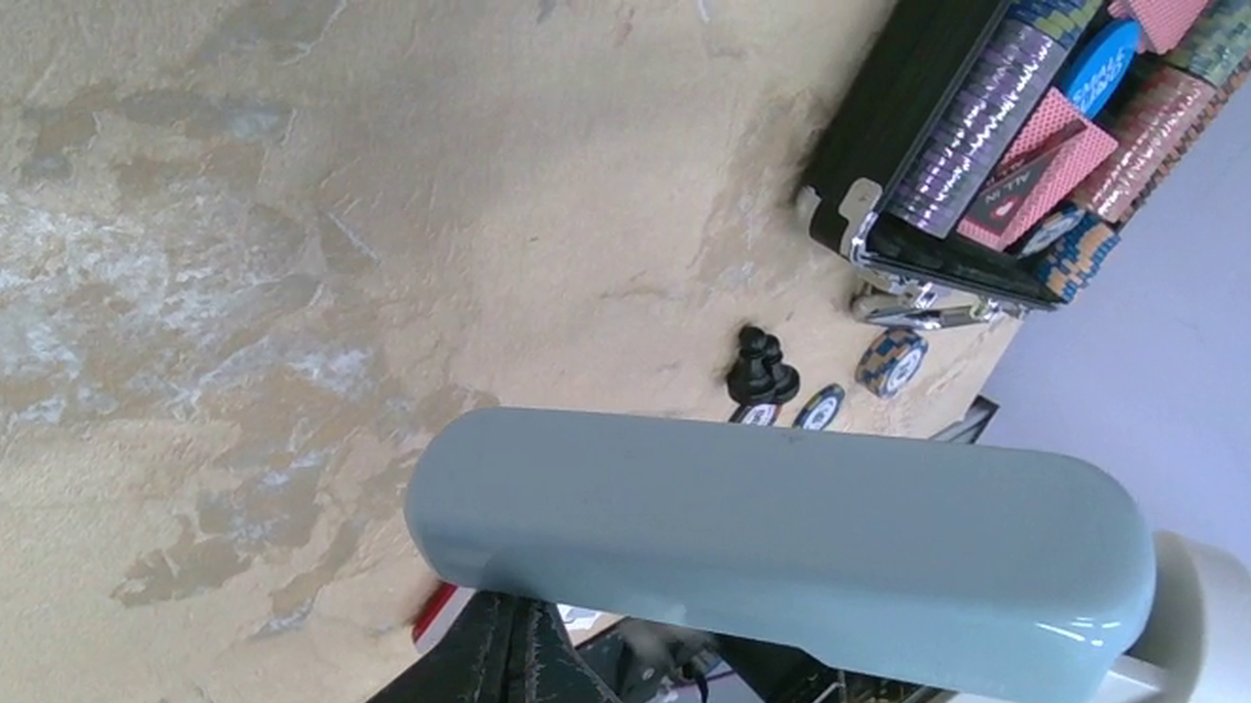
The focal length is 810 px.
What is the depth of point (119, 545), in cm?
21.1
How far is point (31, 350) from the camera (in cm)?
16.6
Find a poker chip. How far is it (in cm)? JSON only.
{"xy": [891, 363], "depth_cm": 43.4}
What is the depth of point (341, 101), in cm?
17.4
